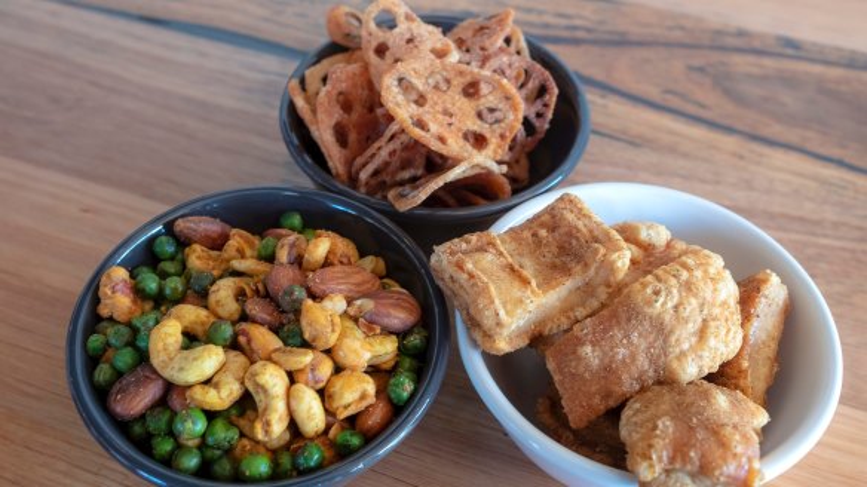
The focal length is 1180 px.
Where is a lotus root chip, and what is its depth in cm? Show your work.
Position in the image: (453, 107)
Opposite edges: (383, 83), (518, 128)
Span in pixels = √((518 − 383)² + (128 − 83)²) = 142 px
True span ≈ 5.3 cm
Depth = focal length × true span / span in pixels = 1180 × 5.3 / 142 = 44.0 cm
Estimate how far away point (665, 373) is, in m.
0.36
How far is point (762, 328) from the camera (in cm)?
38.6
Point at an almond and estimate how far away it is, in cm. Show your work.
Position in the image: (342, 281)
Opposite edges: (308, 281), (377, 281)
Span in pixels = 377 − 308 = 69 px
True span ≈ 2.3 cm
Depth = focal length × true span / span in pixels = 1180 × 2.3 / 69 = 39.3 cm
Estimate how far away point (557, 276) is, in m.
0.38
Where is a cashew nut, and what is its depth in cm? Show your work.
Position in the image: (267, 400)
Opposite edges: (264, 361), (270, 440)
Span in pixels = √((270 − 264)² + (440 − 361)²) = 79 px
True span ≈ 2.4 cm
Depth = focal length × true span / span in pixels = 1180 × 2.4 / 79 = 35.8 cm
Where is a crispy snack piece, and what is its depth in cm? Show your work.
Position in the image: (532, 275)
Opposite edges: (453, 300), (624, 244)
Span in pixels = √((624 − 453)² + (300 − 244)²) = 180 px
True span ≈ 5.8 cm
Depth = focal length × true span / span in pixels = 1180 × 5.8 / 180 = 38.0 cm
